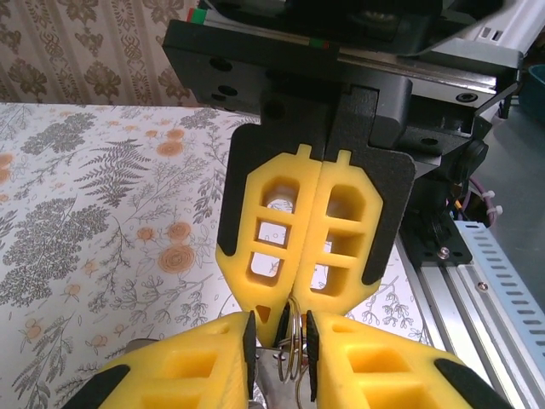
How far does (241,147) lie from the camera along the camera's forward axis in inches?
3.77

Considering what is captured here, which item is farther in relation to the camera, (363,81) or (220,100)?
(220,100)

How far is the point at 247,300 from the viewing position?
10.2 cm

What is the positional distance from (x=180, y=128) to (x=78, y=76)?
0.256 meters

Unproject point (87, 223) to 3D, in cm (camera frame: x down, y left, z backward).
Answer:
(2.3, 22.8, -39.9)

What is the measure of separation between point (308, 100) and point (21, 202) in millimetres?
466

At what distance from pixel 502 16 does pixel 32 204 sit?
21.79 inches

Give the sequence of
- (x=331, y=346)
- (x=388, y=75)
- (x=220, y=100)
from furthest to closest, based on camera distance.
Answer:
(x=220, y=100) > (x=388, y=75) > (x=331, y=346)

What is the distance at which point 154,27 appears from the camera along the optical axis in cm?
57.1

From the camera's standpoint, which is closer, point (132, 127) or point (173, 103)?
point (132, 127)

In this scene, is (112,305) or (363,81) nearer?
(363,81)

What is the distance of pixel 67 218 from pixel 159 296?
0.564 feet

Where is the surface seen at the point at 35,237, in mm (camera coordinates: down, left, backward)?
(37, 279, -381)

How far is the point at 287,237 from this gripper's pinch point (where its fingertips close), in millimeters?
25

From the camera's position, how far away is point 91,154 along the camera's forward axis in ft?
1.637

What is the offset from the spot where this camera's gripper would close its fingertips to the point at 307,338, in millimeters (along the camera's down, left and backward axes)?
(2, -7, 3)

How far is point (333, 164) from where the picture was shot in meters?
0.095

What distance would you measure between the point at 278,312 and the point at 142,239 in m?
0.323

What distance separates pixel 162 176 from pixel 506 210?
0.478 meters

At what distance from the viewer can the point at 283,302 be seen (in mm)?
102

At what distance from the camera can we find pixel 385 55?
0.096 m

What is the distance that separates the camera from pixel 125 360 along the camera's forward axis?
6.6 cm

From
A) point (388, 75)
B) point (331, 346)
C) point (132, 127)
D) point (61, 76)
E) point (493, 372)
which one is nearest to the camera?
point (331, 346)

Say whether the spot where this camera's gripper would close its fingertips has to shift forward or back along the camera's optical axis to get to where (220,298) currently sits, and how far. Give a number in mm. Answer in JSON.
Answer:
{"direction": "forward", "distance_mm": 241}

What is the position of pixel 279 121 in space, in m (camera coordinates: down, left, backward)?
(-0.024, -0.001, -0.096)

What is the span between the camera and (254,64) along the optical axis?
0.302 feet

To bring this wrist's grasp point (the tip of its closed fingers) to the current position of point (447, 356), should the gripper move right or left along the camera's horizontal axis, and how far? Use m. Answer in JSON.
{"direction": "right", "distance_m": 0.033}
